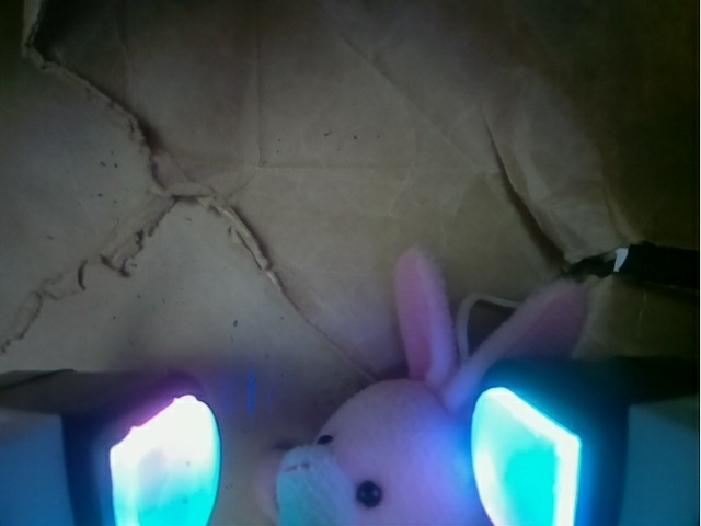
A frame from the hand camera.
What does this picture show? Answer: A pink plush bunny lies on a creased, torn brown paper-like surface between two gripper fingers with glowing tips.
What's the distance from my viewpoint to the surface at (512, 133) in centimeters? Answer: 9.4cm
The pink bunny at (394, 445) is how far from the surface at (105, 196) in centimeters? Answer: 8.7cm
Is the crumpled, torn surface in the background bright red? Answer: No, the crumpled, torn surface is brownish.
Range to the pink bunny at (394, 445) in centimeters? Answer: 6.7cm
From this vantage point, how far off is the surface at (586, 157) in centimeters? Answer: 8.4cm
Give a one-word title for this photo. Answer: Bunny
